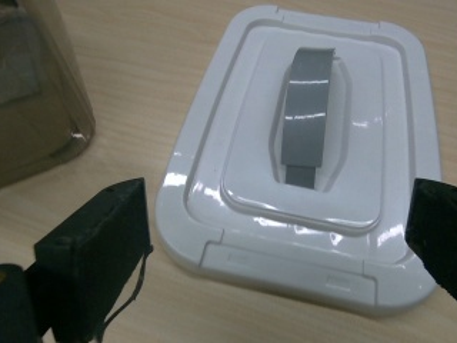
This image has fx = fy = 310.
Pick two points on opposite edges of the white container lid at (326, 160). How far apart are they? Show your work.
Real size ~ 17.0 cm
Edges: (178, 138), (438, 177)
Apparent size = sqrt((438 - 178)**2 + (177 - 138)**2) = 263 px
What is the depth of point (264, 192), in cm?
19.7
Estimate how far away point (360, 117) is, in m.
0.232
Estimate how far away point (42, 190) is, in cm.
19.8
